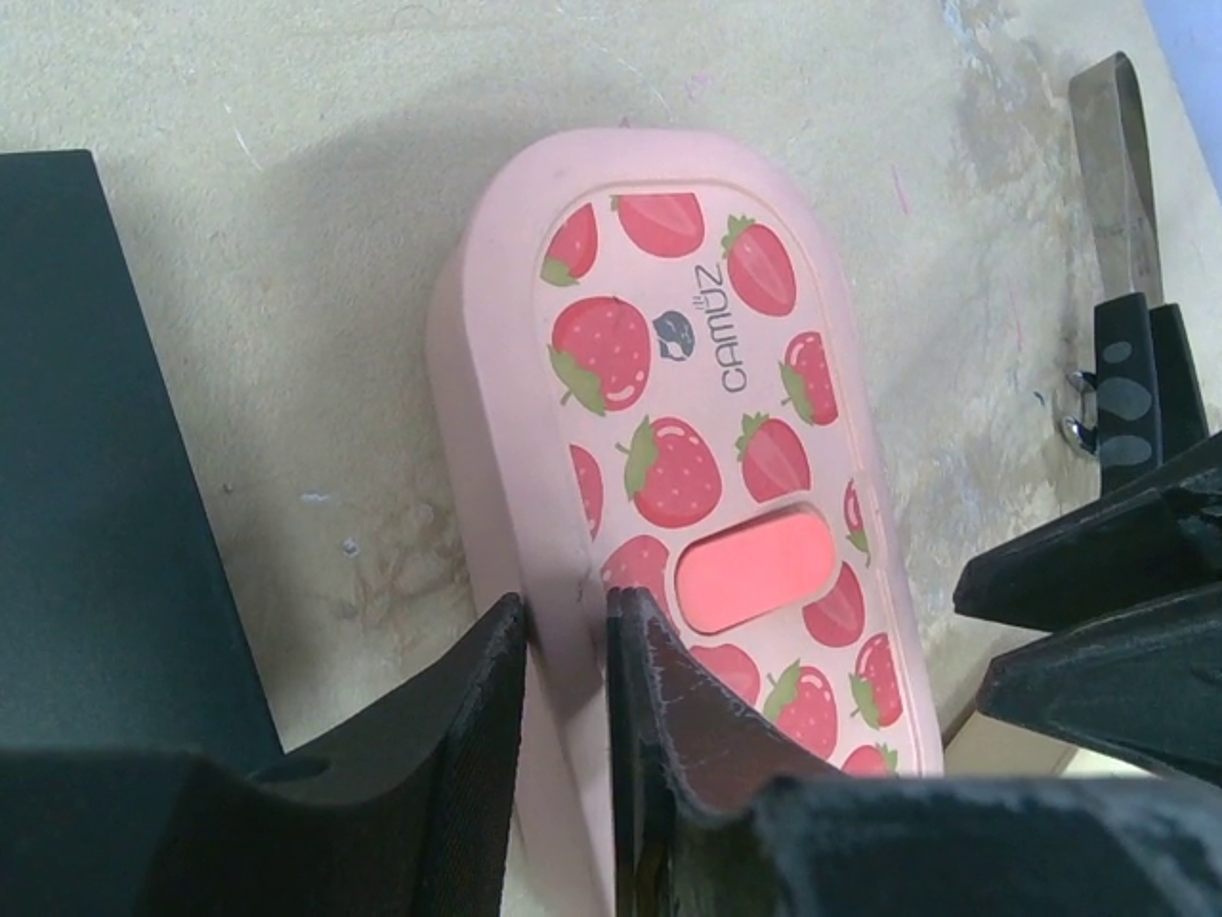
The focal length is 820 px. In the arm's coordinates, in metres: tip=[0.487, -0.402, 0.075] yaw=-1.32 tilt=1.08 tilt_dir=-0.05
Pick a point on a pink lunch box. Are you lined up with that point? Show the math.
Pink lunch box: pixel (652, 405)
Spot straight below the gripper: (577, 600)
Error right in the picture: about 0.016 m
Error up in the picture: about 0.037 m
Picture right, in the arm's axes = (cos(yaw), sin(yaw)) = (cos(-1.32), sin(-1.32)) = (0.248, -0.969)
Picture up, in the arm's axes = (-sin(yaw), cos(yaw)) = (0.969, 0.248)
Move = error right * picture right + error up * picture up = 0.016 * (0.248, -0.969) + 0.037 * (0.969, 0.248) = (0.040, -0.006) m
Goal = tip + move = (0.487, -0.402) + (0.040, -0.006) = (0.527, -0.408) m
Length of the move = sqrt(0.040^2 + (-0.006)^2) = 0.040 m
Lined up (within 0.02 m)? 0.040 >= 0.02, so no
